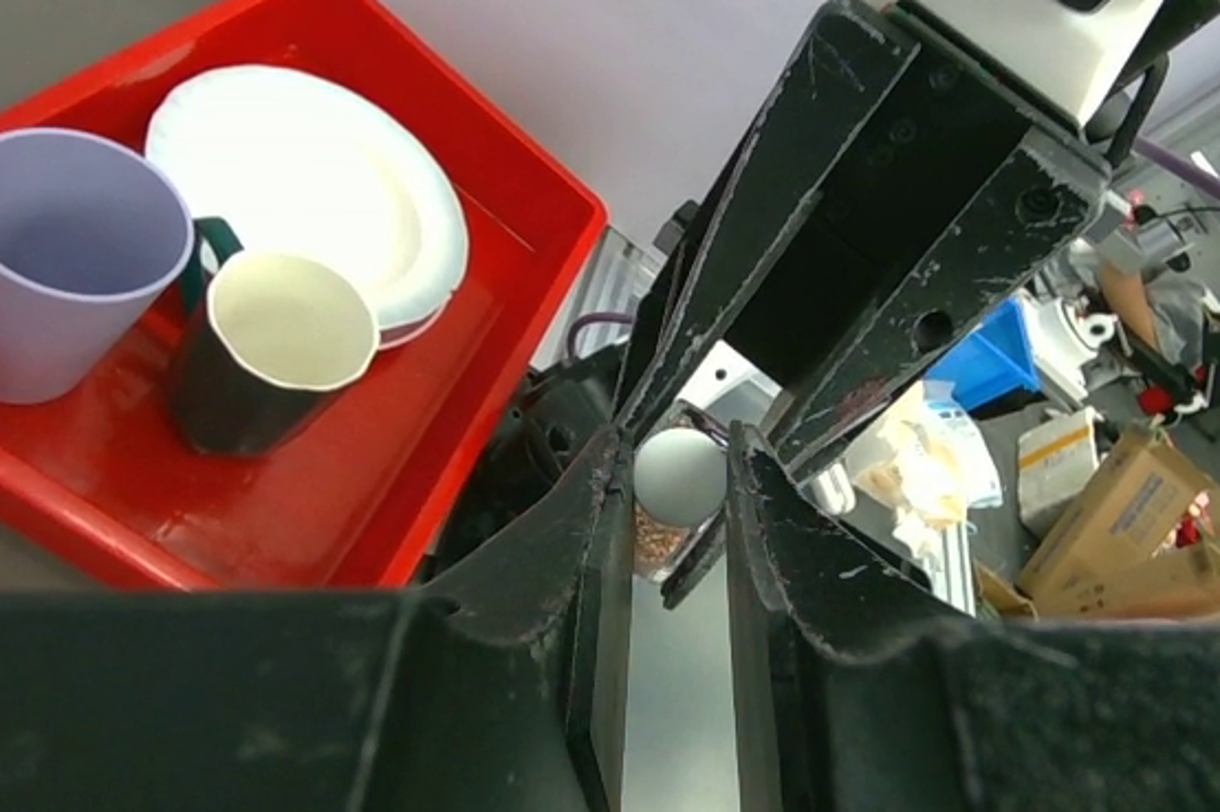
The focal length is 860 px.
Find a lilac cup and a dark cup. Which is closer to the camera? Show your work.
Lilac cup: at (73, 227), depth ≈ 40.6 cm
Dark cup: at (282, 333), depth ≈ 45.1 cm
Depths: 40.6 < 45.1
Closer: lilac cup
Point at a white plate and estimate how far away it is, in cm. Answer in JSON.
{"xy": [278, 150], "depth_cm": 57.7}
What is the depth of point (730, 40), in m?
0.672
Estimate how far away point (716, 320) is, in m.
0.182
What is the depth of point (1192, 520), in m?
3.006
